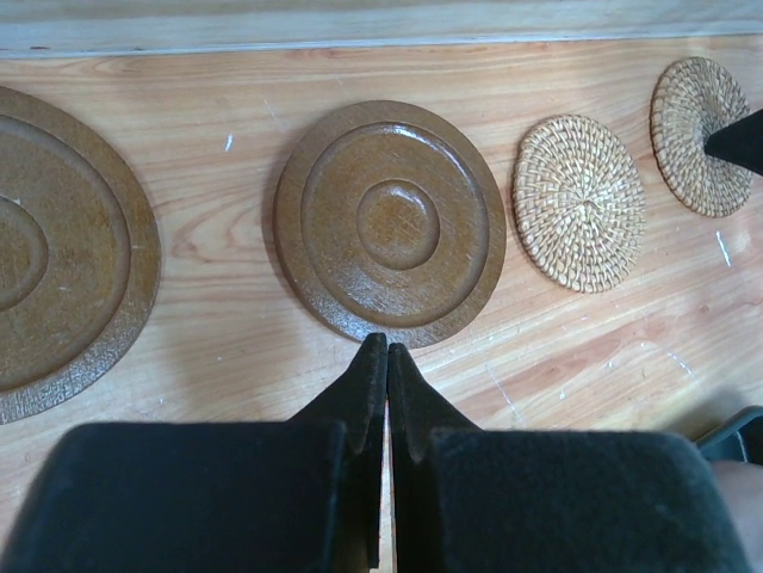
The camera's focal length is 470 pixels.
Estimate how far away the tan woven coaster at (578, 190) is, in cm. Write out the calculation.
True size ≈ 9.7 cm
Opposite edges: (579, 117), (579, 290)
Size in pixels = 290 − 117 = 173 px
Depth = focal length × true size / size in pixels = 470 × 9.7 / 173 = 26.4 cm
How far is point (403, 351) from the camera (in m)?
0.126
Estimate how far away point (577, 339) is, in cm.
25.6
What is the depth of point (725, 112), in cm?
31.6
